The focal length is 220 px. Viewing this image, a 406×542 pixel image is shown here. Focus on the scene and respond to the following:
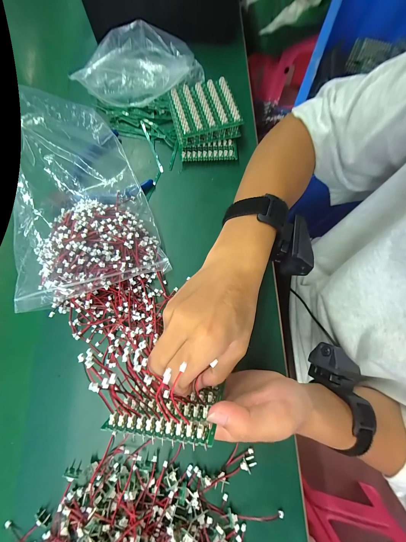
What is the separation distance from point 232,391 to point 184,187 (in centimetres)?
26.8

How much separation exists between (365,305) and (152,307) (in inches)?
10.24

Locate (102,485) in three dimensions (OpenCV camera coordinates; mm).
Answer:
(-102, 217, 221)

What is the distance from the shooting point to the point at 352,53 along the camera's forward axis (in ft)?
2.116

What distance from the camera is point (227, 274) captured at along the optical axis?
0.606 feet

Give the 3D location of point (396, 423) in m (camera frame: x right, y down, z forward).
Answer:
(0.211, 0.166, 0.237)

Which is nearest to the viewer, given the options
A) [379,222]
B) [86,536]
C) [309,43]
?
[86,536]

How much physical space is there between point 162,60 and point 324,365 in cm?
45.9

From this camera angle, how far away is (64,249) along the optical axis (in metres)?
0.228

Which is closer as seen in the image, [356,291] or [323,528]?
[356,291]

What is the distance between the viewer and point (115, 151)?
301 millimetres

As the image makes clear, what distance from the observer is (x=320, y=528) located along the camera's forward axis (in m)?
0.614

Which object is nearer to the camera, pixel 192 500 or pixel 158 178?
pixel 192 500

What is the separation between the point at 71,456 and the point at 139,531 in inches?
3.99

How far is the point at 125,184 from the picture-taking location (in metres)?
0.297

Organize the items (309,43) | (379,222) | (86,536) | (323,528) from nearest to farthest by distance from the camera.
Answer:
(86,536), (379,222), (323,528), (309,43)

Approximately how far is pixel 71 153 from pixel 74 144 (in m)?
0.020

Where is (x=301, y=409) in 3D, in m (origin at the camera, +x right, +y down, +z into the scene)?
(0.074, 0.105, 0.164)

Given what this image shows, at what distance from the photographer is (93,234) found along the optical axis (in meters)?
0.241

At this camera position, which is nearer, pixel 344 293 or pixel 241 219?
pixel 241 219

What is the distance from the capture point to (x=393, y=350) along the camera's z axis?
22.9 cm

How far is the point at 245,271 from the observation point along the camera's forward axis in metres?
0.187

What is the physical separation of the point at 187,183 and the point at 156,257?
12.4cm
